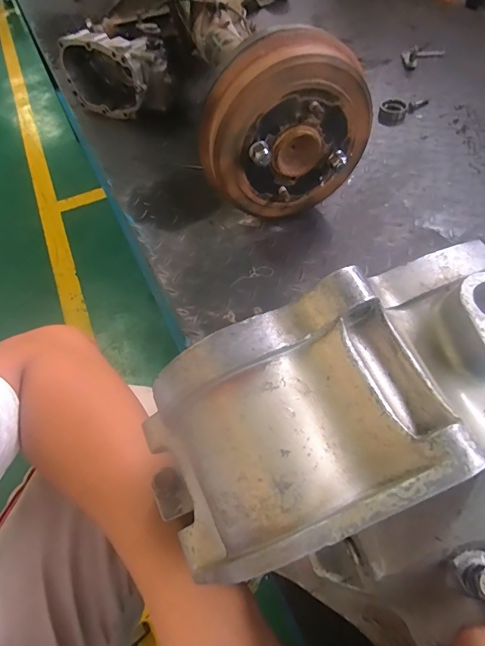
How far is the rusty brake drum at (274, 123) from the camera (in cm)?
48.6
